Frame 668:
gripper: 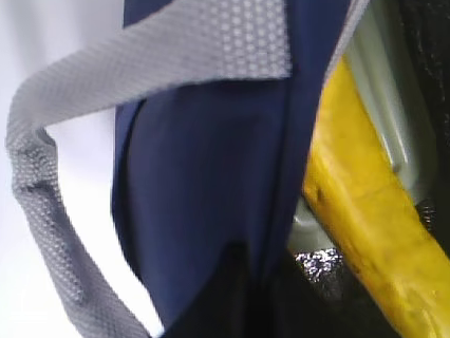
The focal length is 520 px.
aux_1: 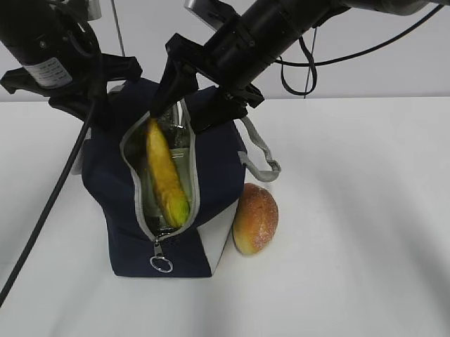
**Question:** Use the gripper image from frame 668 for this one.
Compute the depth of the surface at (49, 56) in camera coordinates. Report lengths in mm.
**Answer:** ~293 millimetres

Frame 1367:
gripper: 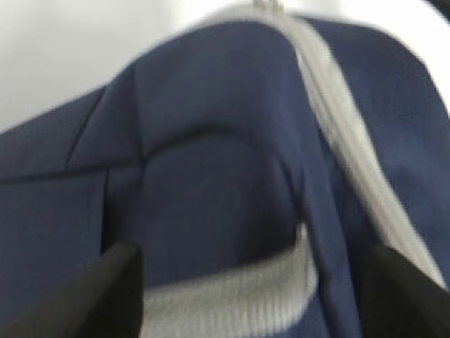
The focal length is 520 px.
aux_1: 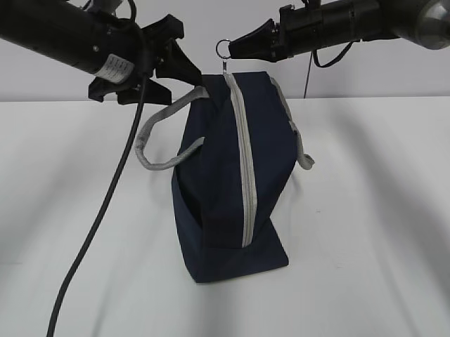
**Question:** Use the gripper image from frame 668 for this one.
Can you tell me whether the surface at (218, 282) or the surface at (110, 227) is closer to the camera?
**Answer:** the surface at (218, 282)

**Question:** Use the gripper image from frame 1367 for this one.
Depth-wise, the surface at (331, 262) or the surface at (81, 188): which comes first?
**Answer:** the surface at (331, 262)

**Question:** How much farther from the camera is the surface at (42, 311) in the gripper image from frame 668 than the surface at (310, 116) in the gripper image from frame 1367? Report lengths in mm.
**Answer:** 145 millimetres

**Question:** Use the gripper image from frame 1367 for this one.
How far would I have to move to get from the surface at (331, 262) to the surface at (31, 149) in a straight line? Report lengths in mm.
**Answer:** ~138 millimetres

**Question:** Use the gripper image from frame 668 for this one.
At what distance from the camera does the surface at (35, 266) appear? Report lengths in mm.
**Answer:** ~307 millimetres

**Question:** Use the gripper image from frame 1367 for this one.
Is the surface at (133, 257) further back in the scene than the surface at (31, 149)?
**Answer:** nope

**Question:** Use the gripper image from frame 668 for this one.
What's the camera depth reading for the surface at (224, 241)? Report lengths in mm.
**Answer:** ~126 millimetres

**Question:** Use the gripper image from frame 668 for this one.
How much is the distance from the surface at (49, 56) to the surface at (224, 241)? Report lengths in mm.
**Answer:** ~208 millimetres

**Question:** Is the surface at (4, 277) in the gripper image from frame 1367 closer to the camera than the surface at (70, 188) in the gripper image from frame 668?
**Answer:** yep

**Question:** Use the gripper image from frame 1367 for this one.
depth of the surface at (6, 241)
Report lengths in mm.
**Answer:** ~221 millimetres

